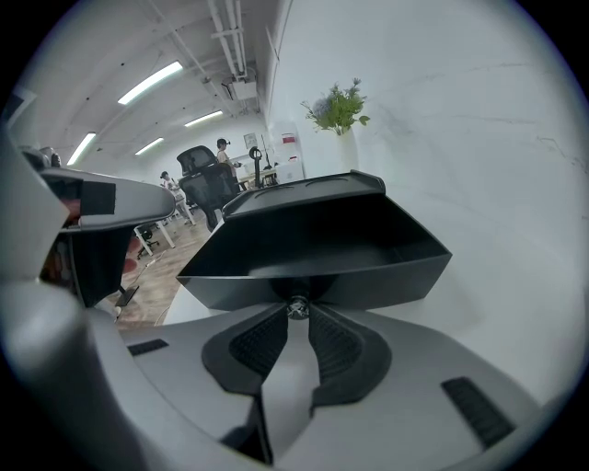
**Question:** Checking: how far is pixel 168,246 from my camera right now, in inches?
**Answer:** It's about 93.9 in away.

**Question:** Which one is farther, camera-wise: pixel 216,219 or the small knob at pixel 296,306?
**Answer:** Pixel 216,219, I'd say.

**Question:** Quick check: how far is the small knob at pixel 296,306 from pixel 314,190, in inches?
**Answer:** Roughly 6.6 in in a straight line.

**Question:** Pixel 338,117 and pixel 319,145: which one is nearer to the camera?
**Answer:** Closer: pixel 338,117

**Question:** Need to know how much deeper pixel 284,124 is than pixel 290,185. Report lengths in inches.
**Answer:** Roughly 38.8 in.

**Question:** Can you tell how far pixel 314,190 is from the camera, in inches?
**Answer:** Estimated at 8.3 in.

